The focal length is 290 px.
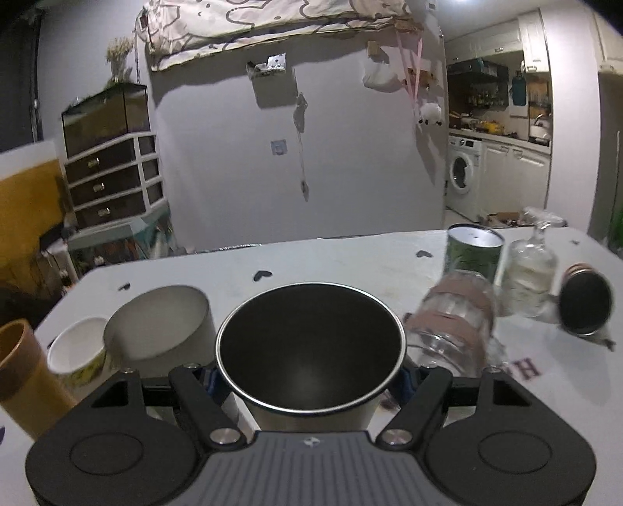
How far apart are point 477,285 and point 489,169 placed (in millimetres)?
2393

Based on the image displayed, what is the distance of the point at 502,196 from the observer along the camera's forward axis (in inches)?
73.13

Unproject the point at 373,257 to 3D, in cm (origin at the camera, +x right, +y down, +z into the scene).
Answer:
(9.4, -3.9, 42.8)

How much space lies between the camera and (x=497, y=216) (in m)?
1.90

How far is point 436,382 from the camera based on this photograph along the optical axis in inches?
3.35

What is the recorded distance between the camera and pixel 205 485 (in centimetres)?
4.3

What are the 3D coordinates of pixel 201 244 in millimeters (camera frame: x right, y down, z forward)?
(-438, -157, 1101)

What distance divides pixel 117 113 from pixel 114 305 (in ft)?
2.35

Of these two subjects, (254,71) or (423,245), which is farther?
(254,71)

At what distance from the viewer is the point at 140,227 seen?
0.79 metres

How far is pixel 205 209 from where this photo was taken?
103.3 centimetres

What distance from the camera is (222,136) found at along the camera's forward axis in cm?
89.8

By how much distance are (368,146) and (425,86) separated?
1.085ft

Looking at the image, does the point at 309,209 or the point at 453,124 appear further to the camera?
the point at 453,124

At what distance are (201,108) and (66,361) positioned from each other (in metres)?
0.99

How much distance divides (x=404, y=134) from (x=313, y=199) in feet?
1.38

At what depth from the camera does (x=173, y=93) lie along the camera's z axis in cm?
78.8

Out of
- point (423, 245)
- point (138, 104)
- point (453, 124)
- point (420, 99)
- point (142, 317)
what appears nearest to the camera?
point (142, 317)

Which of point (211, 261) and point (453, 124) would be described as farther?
point (453, 124)

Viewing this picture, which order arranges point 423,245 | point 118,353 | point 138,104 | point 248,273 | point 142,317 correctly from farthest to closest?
point 138,104 > point 423,245 > point 248,273 > point 142,317 > point 118,353

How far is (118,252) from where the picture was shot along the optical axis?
77.7 centimetres

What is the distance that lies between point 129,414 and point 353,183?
105.5cm

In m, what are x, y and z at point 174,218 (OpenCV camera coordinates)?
(-0.538, -0.259, 1.036)
